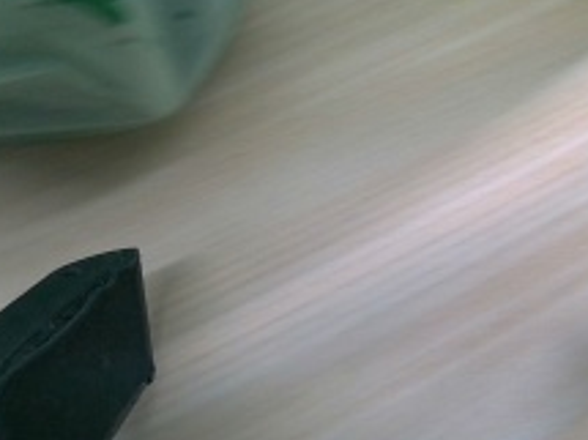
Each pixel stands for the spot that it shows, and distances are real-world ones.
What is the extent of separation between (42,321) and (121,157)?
0.063 meters

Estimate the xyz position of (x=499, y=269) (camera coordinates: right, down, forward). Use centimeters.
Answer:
(4.0, 1.0, 11.2)

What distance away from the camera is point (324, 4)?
0.493 feet

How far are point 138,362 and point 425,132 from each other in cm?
7.5

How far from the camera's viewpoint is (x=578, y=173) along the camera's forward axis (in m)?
0.121

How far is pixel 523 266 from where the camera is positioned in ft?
0.366

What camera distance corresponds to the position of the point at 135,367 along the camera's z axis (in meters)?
0.092

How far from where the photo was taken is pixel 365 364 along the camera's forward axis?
0.344ft

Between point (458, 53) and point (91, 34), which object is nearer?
point (91, 34)

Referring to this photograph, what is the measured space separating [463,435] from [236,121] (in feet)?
0.262

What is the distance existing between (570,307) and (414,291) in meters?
0.030

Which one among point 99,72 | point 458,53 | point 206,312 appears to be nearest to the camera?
point 99,72

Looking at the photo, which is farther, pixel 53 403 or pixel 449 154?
pixel 449 154

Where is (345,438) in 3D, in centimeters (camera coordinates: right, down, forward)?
(0.9, 3.7, 9.9)

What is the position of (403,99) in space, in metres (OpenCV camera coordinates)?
(0.025, -0.027, 0.133)

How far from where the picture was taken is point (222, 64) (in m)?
0.142

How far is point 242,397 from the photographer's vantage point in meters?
0.104

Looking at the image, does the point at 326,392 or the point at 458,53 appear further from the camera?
the point at 458,53

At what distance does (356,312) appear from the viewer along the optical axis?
11.0 centimetres

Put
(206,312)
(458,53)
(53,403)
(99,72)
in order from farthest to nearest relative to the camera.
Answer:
(458,53), (206,312), (99,72), (53,403)

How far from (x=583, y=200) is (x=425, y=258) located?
3.7cm

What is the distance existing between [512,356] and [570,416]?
1.4 cm

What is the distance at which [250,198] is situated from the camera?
0.405 feet
